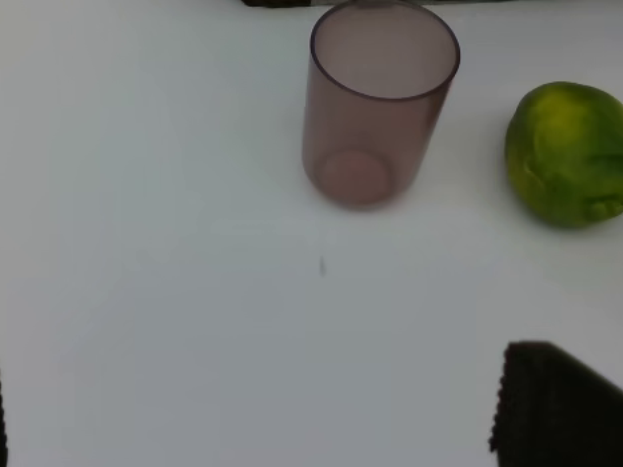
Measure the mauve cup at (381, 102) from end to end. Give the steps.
Actual size ≈ 10.5 cm
Edge pixels: (373, 204), (389, 1)
Size in the image = √((389 - 373)² + (204 - 1)²) = 204 px
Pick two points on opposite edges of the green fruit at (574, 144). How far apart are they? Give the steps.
Actual size ≈ 7.5 cm
Edge pixels: (574, 84), (574, 226)
Size in the image = 226 - 84 = 142 px
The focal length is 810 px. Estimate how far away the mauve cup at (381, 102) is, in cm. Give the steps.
Depth = focal length × actual size / size in the image = 810 × 10.5 / 204 = 41.7 cm
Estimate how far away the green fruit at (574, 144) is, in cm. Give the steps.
Depth = focal length × actual size / size in the image = 810 × 7.5 / 142 = 42.8 cm
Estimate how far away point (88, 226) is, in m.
0.430
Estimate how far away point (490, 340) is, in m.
0.394
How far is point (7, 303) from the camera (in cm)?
40.2
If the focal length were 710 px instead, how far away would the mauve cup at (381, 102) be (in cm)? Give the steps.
Depth = focal length × actual size / size in the image = 710 × 10.5 / 204 = 36.5 cm
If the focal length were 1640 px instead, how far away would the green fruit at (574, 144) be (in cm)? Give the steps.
Depth = focal length × actual size / size in the image = 1640 × 7.5 / 142 = 86.6 cm
